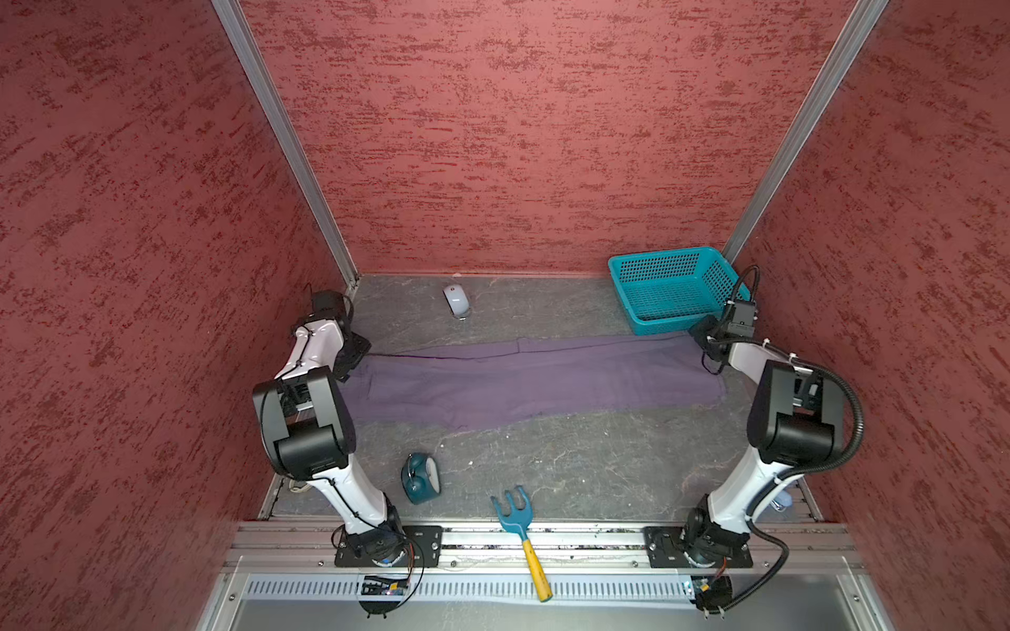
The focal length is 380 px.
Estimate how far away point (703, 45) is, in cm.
77.1
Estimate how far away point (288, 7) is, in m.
0.729
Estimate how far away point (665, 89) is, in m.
0.830
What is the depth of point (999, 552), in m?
0.535
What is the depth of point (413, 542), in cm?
75.2
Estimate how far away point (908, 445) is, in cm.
65.8
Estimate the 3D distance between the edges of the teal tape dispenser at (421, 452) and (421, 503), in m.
0.099
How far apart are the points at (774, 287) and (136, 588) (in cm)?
139.8
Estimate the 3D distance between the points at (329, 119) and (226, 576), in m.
0.975
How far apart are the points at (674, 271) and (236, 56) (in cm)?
121.1
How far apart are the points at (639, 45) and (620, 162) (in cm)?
25.1
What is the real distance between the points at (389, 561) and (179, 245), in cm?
67.1
